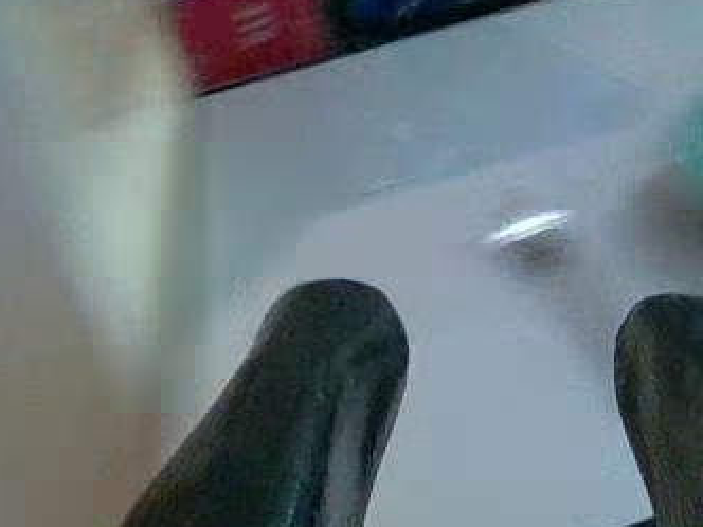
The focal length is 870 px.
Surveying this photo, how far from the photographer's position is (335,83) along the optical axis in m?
0.796

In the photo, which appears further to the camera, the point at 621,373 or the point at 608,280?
the point at 608,280

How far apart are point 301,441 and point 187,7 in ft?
2.849

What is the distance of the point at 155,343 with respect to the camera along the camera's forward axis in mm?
397

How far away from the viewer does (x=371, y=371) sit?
86 millimetres

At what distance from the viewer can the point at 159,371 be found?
386 mm

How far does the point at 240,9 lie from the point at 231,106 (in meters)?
0.132

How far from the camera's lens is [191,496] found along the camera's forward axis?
0.066 m

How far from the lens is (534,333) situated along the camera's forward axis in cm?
33.8

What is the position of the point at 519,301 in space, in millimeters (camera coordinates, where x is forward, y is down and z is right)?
(362, 16, 72)

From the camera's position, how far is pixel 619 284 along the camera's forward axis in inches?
13.77

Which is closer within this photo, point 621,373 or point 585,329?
point 621,373

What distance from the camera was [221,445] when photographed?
2.77 inches

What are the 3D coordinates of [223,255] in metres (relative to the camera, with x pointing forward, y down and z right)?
(0.499, -0.005, -0.071)

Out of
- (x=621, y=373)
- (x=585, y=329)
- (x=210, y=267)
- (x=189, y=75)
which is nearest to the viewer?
(x=621, y=373)

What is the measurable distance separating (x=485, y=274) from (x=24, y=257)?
0.191 meters

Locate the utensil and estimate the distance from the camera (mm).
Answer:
(532, 233), 411 mm

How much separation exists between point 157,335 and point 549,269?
180mm
